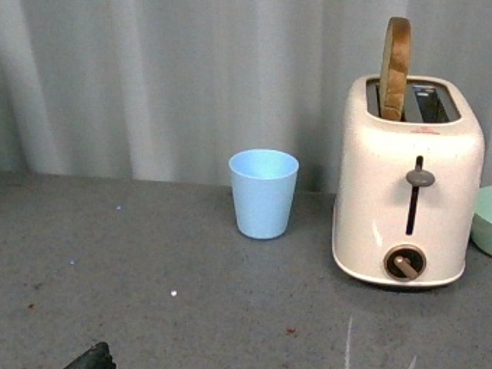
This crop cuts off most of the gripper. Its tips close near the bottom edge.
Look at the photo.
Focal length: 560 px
<question>Which direction, left or right, aligns the end effector with the white appliance at column 410, row 171? Tell me briefly.</question>
<answer>I'd say right.</answer>
<question>Would moving the gripper 70 cm in its pointing direction leave it still before the white appliance at column 410, row 171?</question>
<answer>no</answer>
